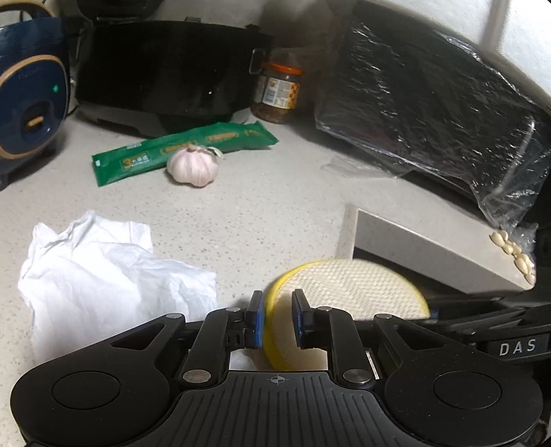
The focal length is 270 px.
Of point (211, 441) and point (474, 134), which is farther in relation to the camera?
point (474, 134)

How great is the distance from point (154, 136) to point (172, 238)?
0.668ft

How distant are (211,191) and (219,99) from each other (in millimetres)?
142

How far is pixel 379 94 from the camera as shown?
0.37m

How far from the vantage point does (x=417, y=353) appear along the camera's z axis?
0.06 meters

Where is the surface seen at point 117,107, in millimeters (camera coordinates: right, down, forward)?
(-217, -162, 301)

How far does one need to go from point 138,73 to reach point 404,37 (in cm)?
37.8

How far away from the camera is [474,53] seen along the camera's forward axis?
25.5 centimetres

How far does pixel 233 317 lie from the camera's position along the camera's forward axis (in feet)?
0.32

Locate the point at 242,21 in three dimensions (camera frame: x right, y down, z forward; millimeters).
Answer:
(-71, -443, 466)

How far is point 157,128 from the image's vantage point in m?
0.32

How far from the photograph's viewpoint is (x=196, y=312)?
158 millimetres

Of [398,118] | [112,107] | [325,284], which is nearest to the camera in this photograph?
[325,284]

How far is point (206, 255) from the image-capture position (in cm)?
20.1

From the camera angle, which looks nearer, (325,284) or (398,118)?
(325,284)

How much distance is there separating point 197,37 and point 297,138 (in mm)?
254

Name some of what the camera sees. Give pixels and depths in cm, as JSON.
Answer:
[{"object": "tabletop", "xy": [276, 217], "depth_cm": 26.0}, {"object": "crumpled tissue", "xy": [105, 268], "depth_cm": 16.5}]

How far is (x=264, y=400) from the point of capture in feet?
0.17
